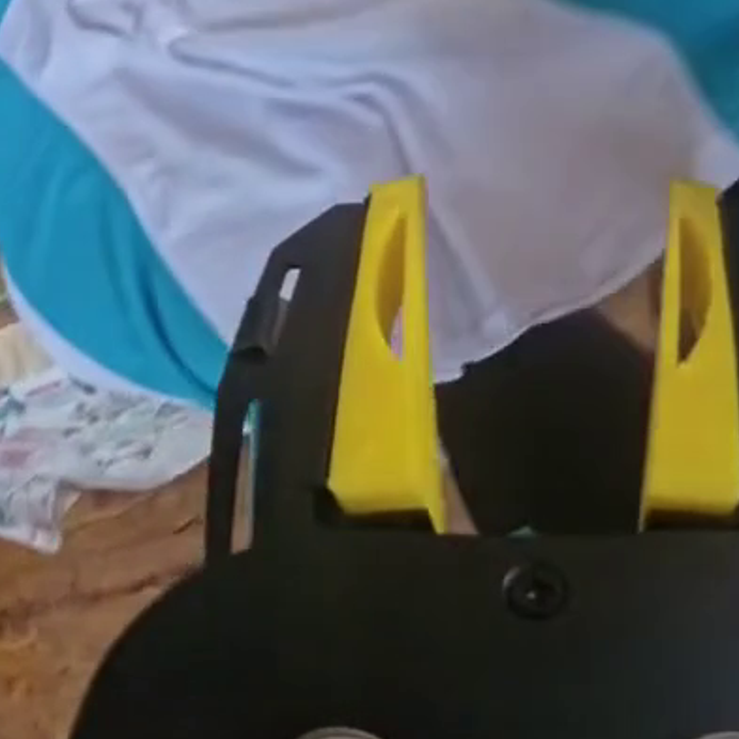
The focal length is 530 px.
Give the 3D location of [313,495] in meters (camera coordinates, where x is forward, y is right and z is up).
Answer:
(0.076, -0.008, -0.017)

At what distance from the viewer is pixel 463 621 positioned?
0.185 ft

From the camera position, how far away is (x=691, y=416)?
66mm

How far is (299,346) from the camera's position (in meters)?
0.091

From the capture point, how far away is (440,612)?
5.8 cm

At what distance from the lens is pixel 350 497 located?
0.245 ft

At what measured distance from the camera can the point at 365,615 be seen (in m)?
0.060

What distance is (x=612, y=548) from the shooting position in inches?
2.18

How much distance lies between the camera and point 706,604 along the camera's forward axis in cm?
4.9

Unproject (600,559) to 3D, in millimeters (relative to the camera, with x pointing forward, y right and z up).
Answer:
(55, 23, -22)

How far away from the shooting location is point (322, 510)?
75 mm

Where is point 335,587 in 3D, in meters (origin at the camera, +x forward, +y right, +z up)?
(0.063, -0.005, -0.025)
